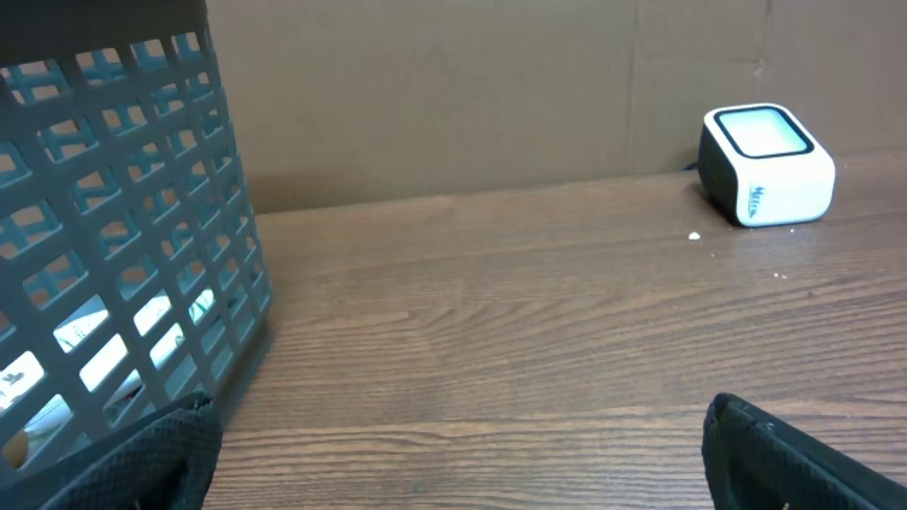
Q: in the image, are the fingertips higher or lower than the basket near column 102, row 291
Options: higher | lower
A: lower
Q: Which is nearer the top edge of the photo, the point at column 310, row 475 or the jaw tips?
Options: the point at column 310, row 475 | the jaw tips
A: the jaw tips
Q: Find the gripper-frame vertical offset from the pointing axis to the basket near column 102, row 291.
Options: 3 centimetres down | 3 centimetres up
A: 3 centimetres down
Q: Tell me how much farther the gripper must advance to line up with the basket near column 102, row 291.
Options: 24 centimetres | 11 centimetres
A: 11 centimetres
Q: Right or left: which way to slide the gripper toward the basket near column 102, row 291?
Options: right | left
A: left
